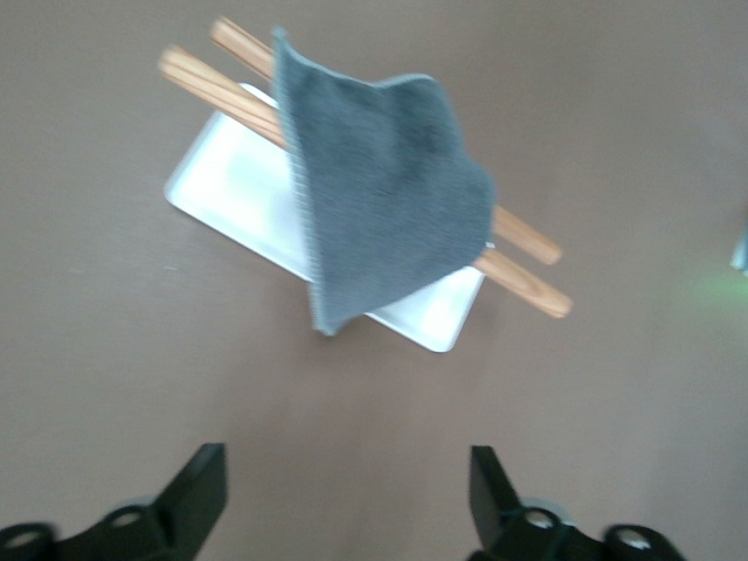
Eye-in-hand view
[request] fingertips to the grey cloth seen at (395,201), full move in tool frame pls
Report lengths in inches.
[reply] right: 0.7, then up: 3.8, then forward: 2.5
